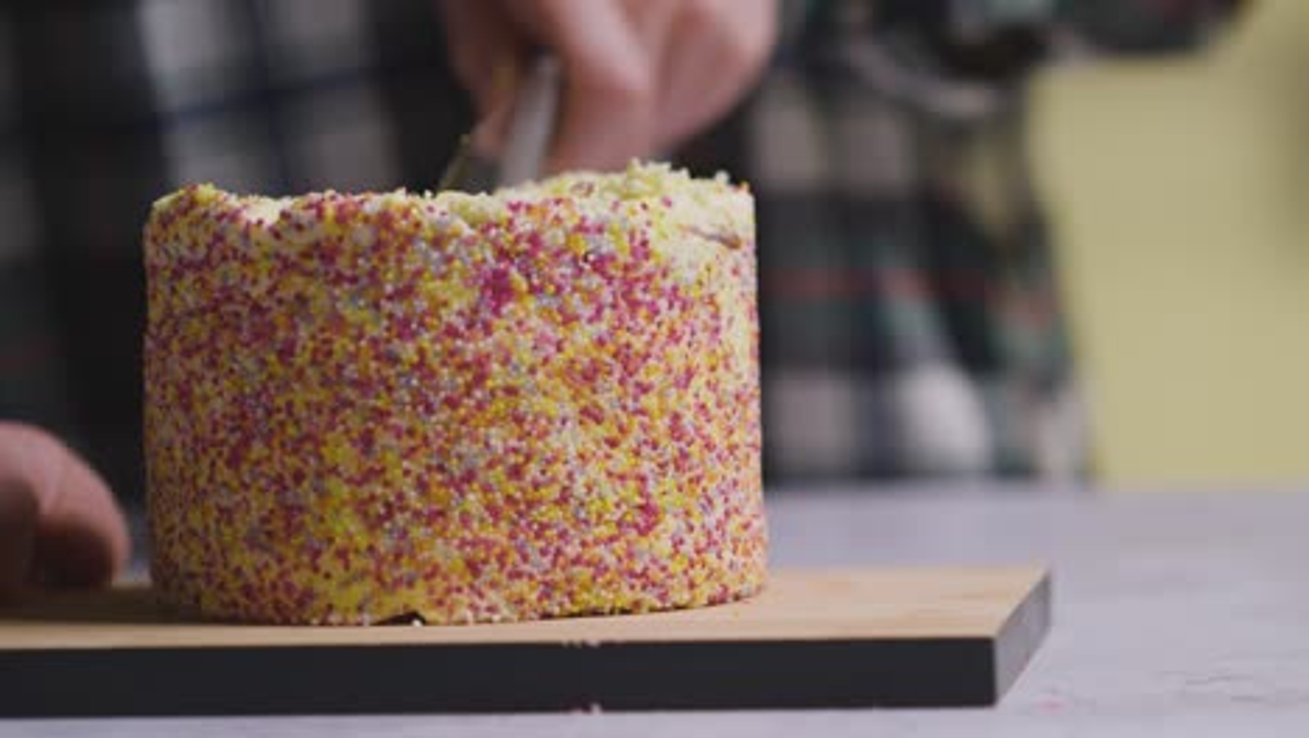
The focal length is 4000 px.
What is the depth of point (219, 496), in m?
1.065
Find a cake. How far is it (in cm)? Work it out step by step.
Location: (454, 403)
Edge pixels: (146, 415), (756, 387)
Size in the image = √((756 - 146)² + (415 - 387)²) = 611 px
Real size ≈ 16.0 cm
Depth = focal length · real size / size in the image = 4000 · 16.0 / 611 = 104.7 cm
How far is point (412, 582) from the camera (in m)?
1.040
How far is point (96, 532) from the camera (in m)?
1.202
